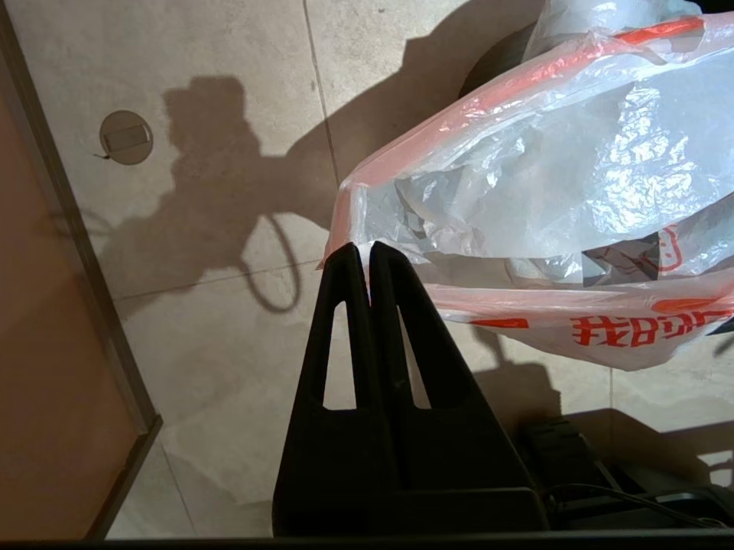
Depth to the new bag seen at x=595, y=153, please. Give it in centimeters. 24.2 centimeters.
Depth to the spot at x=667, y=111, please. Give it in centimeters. 24.1 centimeters.
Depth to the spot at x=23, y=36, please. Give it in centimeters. 50.9 centimeters.
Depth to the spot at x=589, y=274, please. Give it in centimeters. 27.7 centimeters.
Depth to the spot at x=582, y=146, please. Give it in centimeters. 24.1 centimeters.
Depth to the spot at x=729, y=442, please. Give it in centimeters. 72.4 centimeters.
